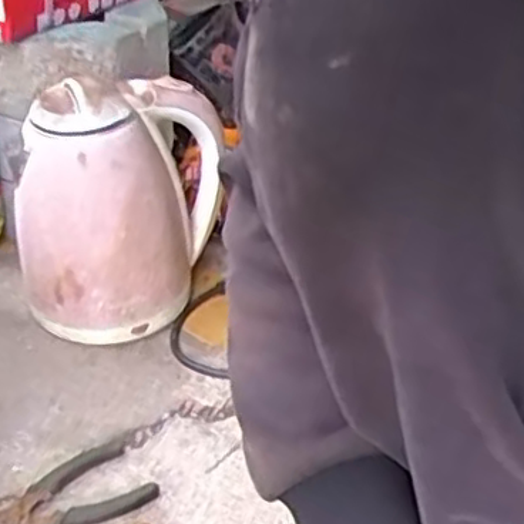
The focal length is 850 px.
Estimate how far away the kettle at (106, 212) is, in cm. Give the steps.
Edge pixels: (120, 82), (120, 344)
True size: about 24.0 cm
Size in the image = 344 - 82 = 262 px
Depth = focal length * true size / size in the image = 850 * 24.0 / 262 = 77.9 cm
